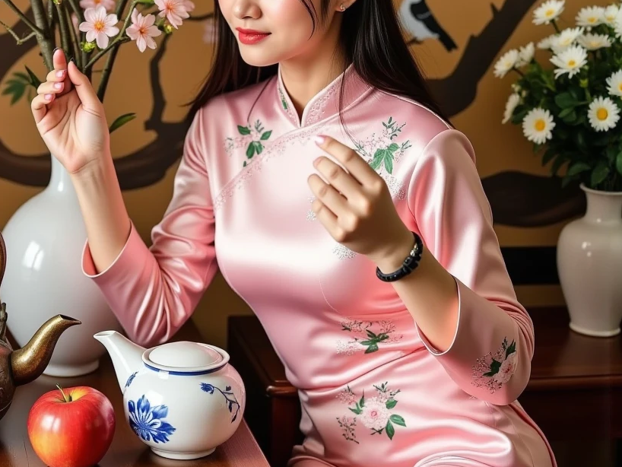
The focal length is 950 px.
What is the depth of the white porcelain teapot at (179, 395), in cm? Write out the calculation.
Opposite edges: (95, 334), (236, 429)
True size ≈ 23.9 cm
Size in pixels = √((236 - 95)² + (429 - 334)²) = 170 px
Depth = focal length × true size / size in pixels = 950 × 23.9 / 170 = 133.6 cm
